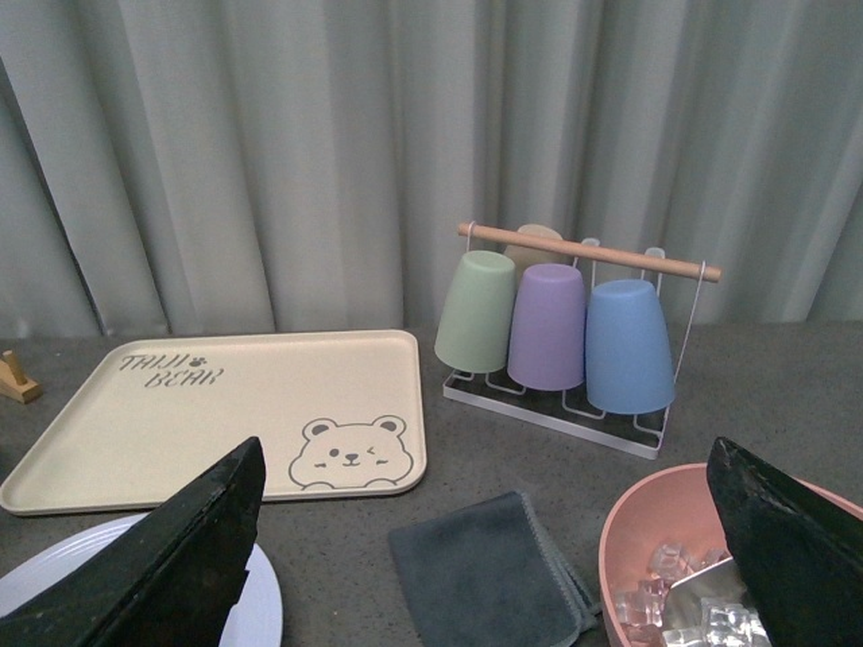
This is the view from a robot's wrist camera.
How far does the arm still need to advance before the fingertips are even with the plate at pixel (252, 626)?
13.3 cm
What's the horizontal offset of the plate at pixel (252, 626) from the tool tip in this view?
Left 12.9 cm
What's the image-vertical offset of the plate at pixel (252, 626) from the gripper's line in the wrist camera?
Down 28.1 cm
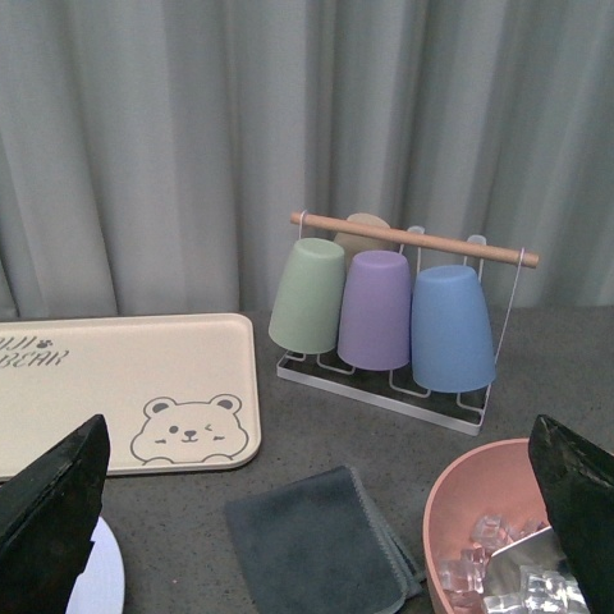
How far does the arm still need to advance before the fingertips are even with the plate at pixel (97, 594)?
13.4 cm
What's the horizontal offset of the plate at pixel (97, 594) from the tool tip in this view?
Left 12.9 cm
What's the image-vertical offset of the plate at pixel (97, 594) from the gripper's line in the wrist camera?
Down 28.2 cm
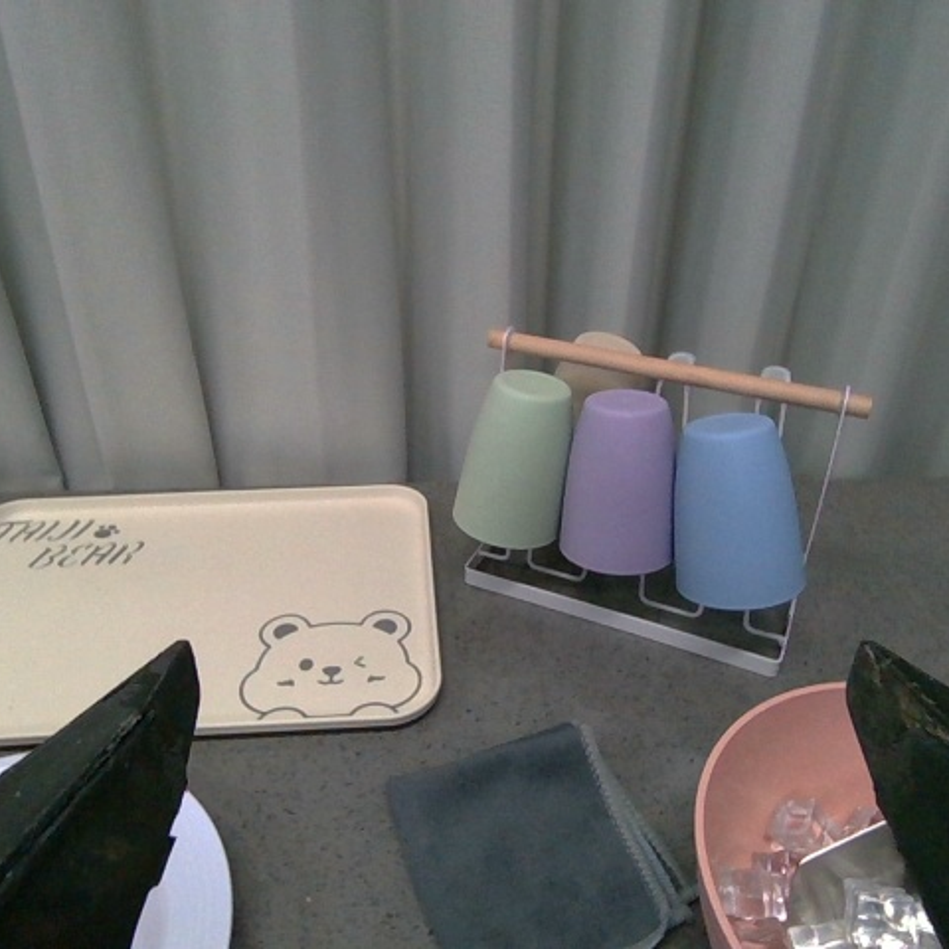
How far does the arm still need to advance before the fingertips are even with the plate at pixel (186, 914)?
13.6 cm
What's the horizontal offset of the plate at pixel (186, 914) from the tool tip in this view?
Left 12.7 cm
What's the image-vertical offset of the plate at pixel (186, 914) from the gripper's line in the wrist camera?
Down 28.3 cm
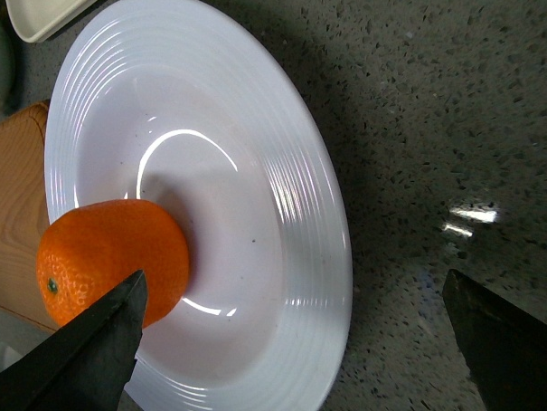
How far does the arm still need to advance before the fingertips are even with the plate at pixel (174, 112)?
10.7 cm
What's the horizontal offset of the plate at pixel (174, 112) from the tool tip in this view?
Left 5.2 cm
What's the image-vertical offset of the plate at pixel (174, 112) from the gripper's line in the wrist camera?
Up 1.5 cm
